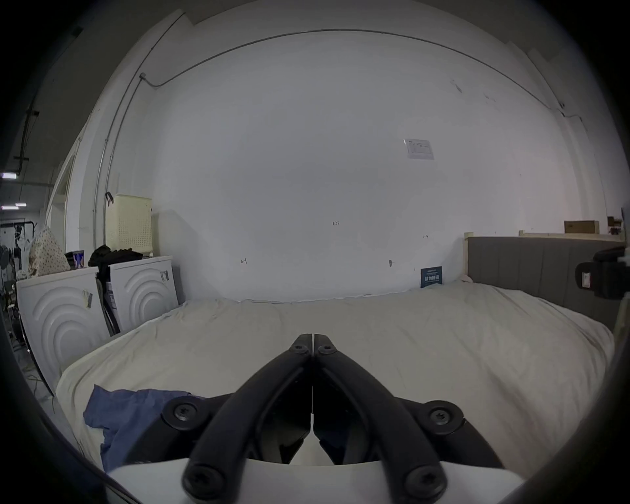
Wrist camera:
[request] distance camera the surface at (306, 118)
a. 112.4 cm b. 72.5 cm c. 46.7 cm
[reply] a. 112.4 cm
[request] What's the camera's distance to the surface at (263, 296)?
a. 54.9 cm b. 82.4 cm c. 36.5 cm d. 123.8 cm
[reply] d. 123.8 cm
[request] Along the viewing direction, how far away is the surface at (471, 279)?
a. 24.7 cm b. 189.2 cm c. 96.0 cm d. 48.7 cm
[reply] c. 96.0 cm
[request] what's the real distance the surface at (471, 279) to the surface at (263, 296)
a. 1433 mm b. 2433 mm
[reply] a. 1433 mm
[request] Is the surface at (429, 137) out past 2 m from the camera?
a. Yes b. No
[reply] b. No
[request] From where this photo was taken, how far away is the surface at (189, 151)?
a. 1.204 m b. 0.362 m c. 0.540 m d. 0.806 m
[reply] a. 1.204 m
